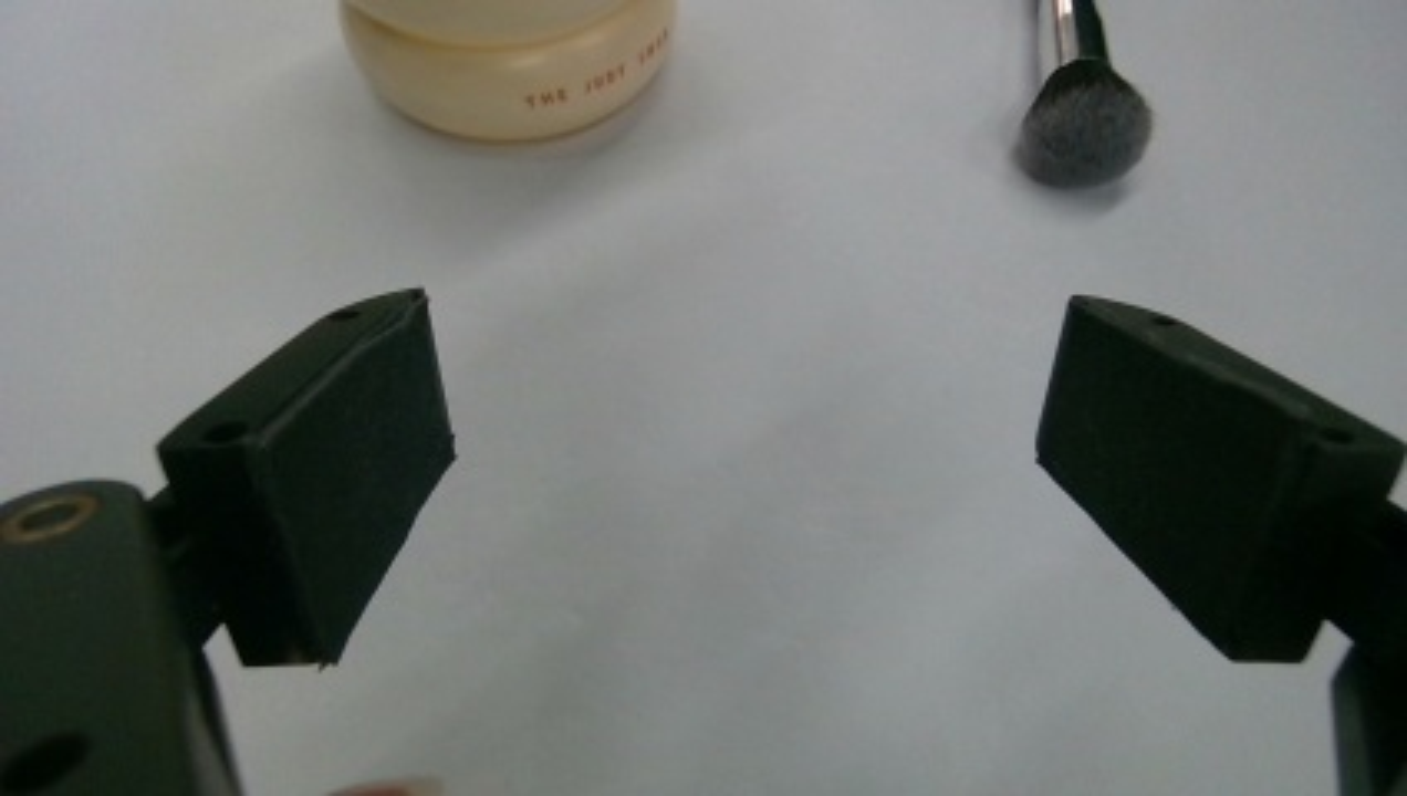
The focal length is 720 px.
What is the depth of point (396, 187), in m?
0.213
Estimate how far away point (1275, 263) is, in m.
0.212
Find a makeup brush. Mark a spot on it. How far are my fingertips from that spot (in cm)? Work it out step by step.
Where the fingertips would meet: at (735, 367), depth ≈ 10.8 cm
Makeup brush: at (1086, 124), depth ≈ 20.5 cm
Forward = object depth - fingertip depth = 20.5 - 10.8 = 9.7 cm
Right of the fingertips ≈ 10.5 cm
Down from the fingertips ≈ -7.4 cm
Straight-line distance = sqrt(forward^2 + right^2 + down^2) = sqrt(9.7^2 + 10.5^2 + (-7.4)^2) = 16.1 cm
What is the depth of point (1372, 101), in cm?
24.8
